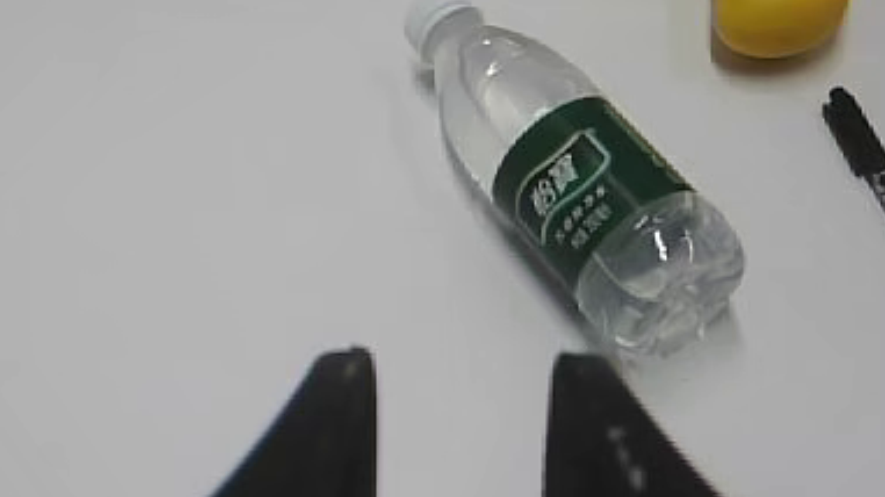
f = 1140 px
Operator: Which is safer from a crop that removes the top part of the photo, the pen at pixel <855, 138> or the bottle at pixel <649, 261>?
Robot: The bottle
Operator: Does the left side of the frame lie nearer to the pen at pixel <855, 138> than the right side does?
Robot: No
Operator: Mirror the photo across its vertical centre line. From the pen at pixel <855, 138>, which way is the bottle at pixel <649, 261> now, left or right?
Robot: Right
